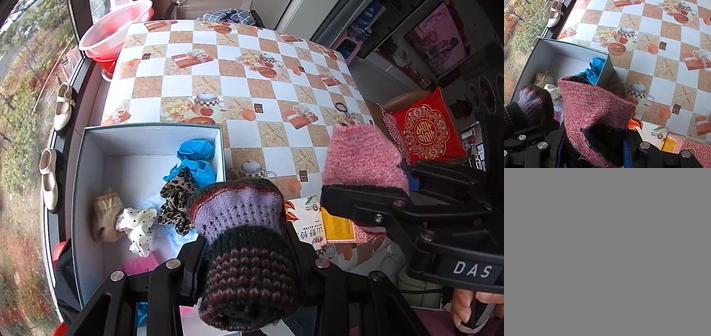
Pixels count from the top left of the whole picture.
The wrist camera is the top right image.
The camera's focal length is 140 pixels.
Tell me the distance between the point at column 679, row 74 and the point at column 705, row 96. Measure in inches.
3.9 inches
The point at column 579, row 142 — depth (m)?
0.076 metres
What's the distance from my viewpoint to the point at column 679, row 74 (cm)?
33.5 centimetres
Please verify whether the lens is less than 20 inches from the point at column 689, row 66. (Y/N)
Y
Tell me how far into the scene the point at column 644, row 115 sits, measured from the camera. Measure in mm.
330 millimetres
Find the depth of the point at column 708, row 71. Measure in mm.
319 millimetres
